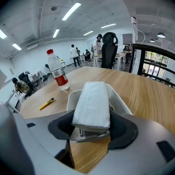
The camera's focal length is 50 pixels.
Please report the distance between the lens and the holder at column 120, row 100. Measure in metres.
about 0.10 m
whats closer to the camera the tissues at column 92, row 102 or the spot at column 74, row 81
the tissues at column 92, row 102
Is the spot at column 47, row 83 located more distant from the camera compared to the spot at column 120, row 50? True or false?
false
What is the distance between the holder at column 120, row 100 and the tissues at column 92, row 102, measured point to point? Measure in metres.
about 0.07 m
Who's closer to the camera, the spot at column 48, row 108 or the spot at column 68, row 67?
the spot at column 48, row 108
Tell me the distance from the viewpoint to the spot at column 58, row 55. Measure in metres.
about 3.90 m
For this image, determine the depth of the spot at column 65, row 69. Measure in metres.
about 3.91 m
